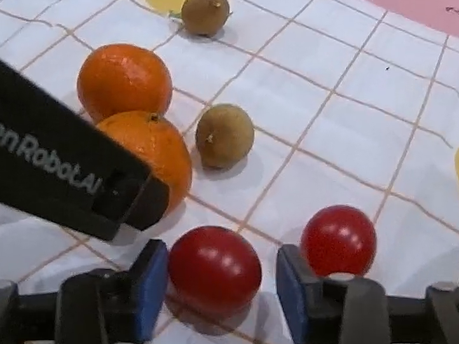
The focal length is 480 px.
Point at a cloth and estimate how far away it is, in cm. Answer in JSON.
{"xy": [364, 68], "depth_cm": 26.9}
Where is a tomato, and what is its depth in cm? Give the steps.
Position in the image: (212, 266)
Opposite edges: (176, 241), (251, 300)
Size in pixels = sqrt((251 - 176)^2 + (300 - 241)^2) = 95 px
Physical size: about 2.9 cm
Depth = focal length * physical size / size in pixels = 480 * 2.9 / 95 = 14.7 cm
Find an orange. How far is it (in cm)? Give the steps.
Position in the image: (121, 77)
Opposite edges: (77, 87), (169, 75)
Size in pixels = sqrt((169 - 77)^2 + (87 - 75)^2) = 93 px
Physical size: about 4.2 cm
Depth = focal length * physical size / size in pixels = 480 * 4.2 / 93 = 21.7 cm
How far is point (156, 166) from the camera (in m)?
0.169
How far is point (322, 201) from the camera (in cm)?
20.4
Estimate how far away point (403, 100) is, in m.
0.253
